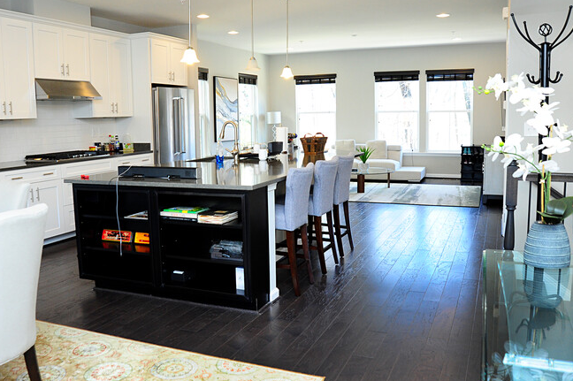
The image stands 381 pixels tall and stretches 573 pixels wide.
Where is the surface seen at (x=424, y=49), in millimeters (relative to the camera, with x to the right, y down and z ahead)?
(2890, -2966, 11148)

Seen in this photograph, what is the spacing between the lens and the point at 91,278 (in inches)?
160

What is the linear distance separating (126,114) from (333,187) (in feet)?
11.3

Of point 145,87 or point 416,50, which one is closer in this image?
point 145,87

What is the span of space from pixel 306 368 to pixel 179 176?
1.61m

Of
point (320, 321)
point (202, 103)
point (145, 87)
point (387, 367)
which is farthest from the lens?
point (202, 103)

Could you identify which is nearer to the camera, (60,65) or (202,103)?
(60,65)

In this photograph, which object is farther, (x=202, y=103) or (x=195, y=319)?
(x=202, y=103)

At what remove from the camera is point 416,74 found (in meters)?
11.3

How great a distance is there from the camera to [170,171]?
371 cm

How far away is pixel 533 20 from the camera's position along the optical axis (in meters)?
4.77

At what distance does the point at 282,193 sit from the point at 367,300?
1.32 metres

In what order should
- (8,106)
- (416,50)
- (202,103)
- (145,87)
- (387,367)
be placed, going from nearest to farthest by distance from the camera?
(387,367)
(8,106)
(145,87)
(202,103)
(416,50)

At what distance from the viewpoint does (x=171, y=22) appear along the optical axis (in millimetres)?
7412

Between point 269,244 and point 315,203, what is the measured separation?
72 centimetres

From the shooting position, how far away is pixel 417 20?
791cm

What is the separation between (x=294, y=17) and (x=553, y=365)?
659cm

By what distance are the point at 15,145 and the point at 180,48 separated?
8.89 feet

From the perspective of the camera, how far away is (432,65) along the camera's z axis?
36.6 feet

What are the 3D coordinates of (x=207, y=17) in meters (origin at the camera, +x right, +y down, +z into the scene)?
(-1.08, -2.36, 7.10)

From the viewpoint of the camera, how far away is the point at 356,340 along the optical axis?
125 inches

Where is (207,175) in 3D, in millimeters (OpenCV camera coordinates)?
(-584, -111, 3859)

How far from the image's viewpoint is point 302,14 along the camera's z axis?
7.12 m
